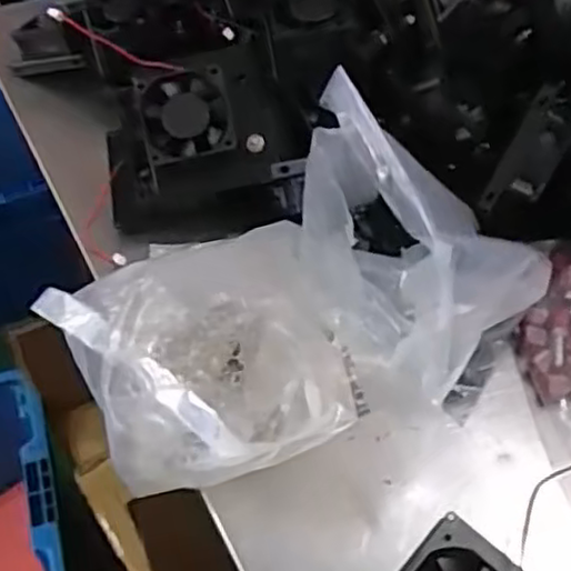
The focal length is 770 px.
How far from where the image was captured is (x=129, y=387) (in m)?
0.412

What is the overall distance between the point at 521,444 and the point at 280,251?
0.188 metres

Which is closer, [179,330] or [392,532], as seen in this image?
[392,532]

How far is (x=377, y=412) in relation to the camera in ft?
1.523

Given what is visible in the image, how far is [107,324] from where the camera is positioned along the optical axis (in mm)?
419

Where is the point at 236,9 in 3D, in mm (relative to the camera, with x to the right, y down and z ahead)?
(-36, -209, 594)

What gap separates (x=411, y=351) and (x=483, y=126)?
0.226 meters

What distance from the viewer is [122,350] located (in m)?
0.414

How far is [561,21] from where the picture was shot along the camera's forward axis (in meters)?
0.516

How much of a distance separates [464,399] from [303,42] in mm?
265

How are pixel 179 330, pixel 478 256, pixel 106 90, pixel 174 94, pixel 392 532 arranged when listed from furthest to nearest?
pixel 106 90, pixel 174 94, pixel 179 330, pixel 392 532, pixel 478 256

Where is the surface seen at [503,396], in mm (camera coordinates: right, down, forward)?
(137, 69, 471)

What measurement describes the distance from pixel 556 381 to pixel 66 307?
0.295 meters

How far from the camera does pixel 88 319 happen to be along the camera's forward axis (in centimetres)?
42.5

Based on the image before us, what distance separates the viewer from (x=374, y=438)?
460mm

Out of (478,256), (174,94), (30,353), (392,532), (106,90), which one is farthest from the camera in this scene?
(30,353)

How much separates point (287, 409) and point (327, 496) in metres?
0.055

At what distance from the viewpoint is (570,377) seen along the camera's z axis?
46.3 cm

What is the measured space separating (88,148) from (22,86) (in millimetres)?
88

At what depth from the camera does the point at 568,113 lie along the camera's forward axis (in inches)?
18.81

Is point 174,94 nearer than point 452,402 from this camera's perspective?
No

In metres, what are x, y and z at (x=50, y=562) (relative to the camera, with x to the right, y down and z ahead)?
(-0.274, 0.326, 0.926)
